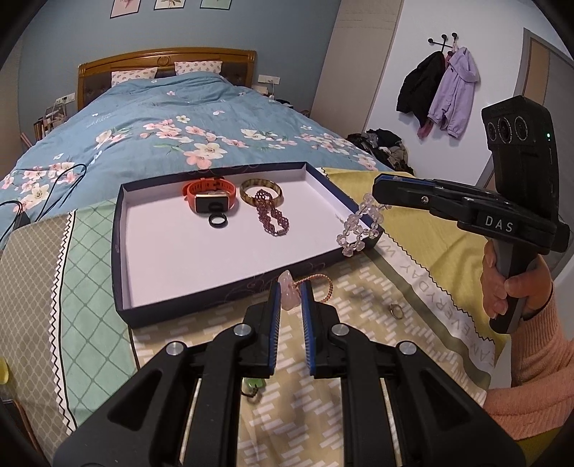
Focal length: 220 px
Depth check: which is nearer the camera, the patterned cloth at (362,301) or the shallow navy tray at (120,272)?
the shallow navy tray
please estimate depth for point (399,131)
A rough figure will do.
around 1.59 meters
Point (329,370) closer than 0.11 meters to the lens? (yes/no)
yes
Give me the range from the camera to point (118,303). A rough figure will do.
around 0.12 meters
depth of point (311,71)
A rough figure will do.
around 2.13 meters
